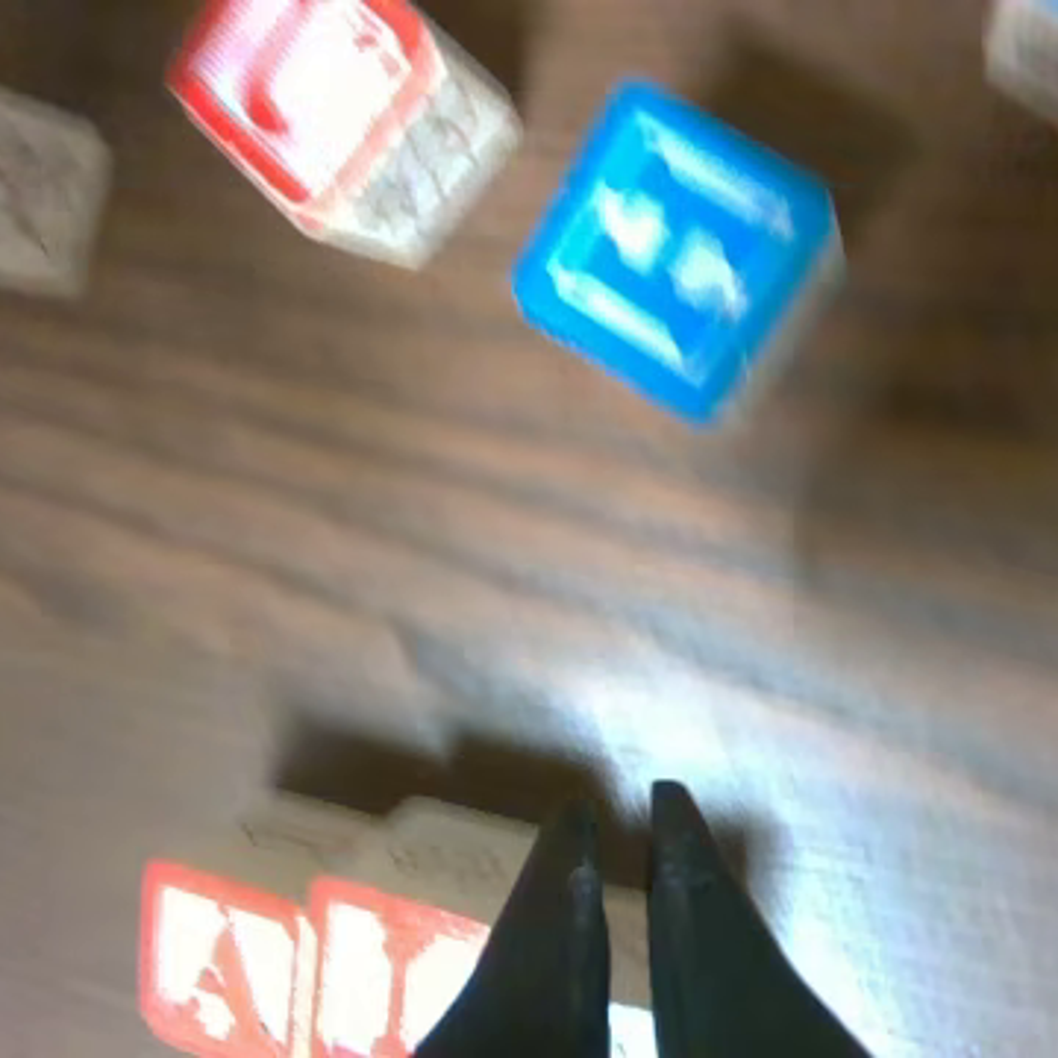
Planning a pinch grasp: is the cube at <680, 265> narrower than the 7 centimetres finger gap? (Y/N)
Y
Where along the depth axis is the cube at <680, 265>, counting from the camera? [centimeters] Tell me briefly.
Somewhere near 11 centimetres.
